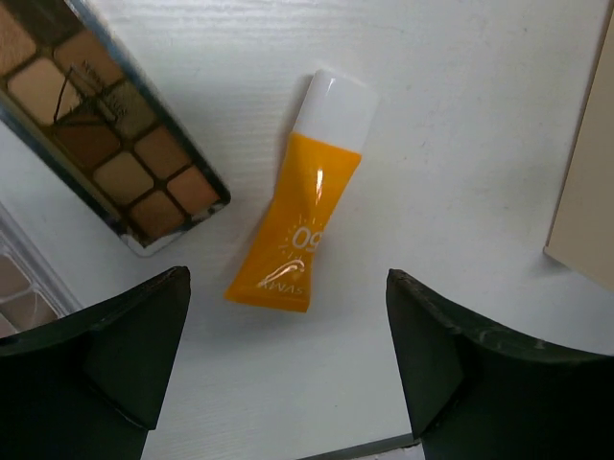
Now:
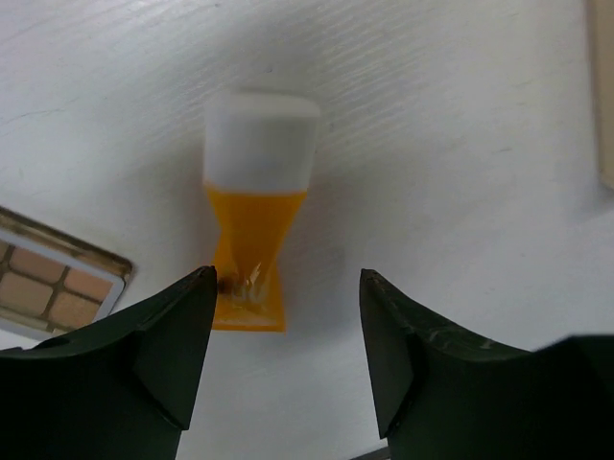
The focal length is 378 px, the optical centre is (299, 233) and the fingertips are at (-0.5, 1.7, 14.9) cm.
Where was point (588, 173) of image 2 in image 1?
[539, 244]
